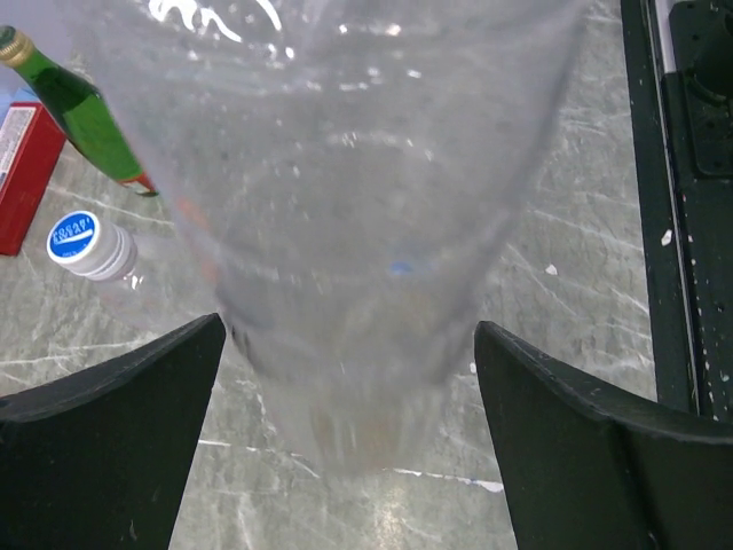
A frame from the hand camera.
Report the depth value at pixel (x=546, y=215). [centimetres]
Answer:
About 39.5cm.
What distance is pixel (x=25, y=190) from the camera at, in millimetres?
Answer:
About 512mm.
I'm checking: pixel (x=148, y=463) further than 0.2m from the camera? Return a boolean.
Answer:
False
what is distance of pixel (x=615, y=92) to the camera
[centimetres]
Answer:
About 42.5cm.
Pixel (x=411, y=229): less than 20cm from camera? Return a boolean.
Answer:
False
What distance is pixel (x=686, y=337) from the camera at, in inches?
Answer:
About 13.4in.
